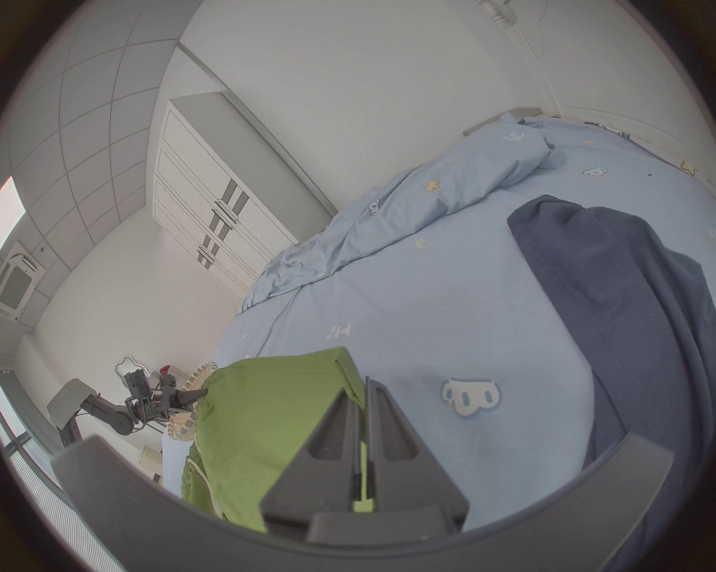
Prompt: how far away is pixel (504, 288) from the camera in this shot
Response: 184 mm

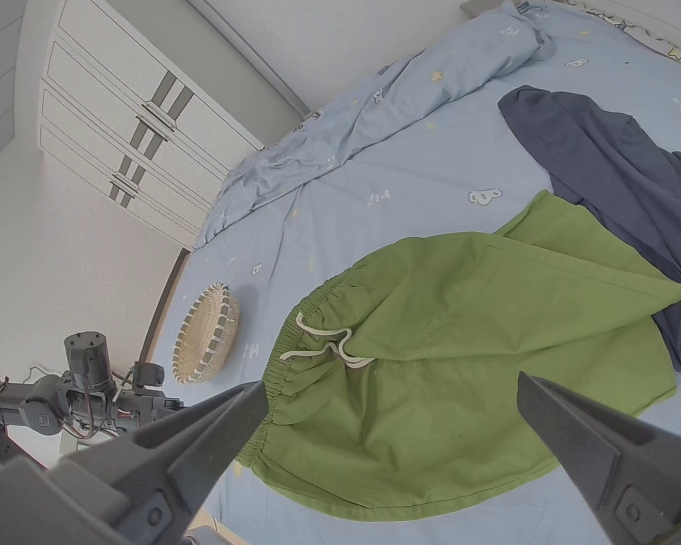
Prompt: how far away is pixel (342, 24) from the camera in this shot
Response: 1119 mm

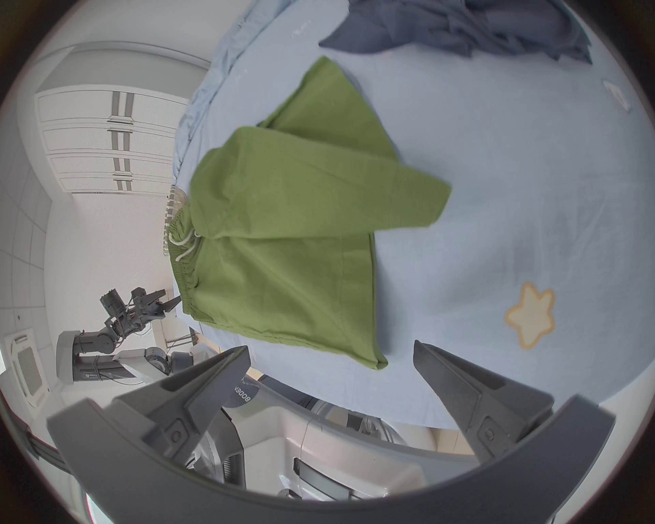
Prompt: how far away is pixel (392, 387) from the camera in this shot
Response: 116 mm

